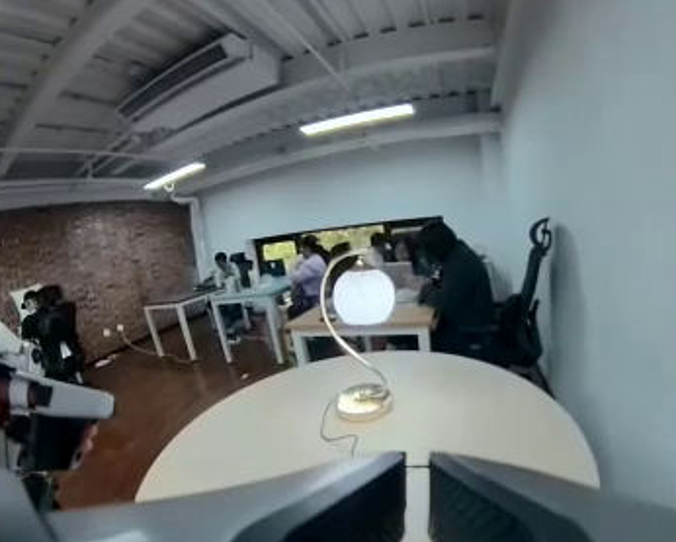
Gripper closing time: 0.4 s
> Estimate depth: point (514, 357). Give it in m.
It's 1.34 m away.
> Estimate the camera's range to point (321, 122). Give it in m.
About 2.99 m.
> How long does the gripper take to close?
The gripper takes 0.4 s to close.
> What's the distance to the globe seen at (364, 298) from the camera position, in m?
Roughly 0.60 m.
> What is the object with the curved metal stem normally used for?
Giving light
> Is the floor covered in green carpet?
No, it's brown
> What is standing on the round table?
A lamp
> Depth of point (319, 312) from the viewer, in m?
1.76 m or so.
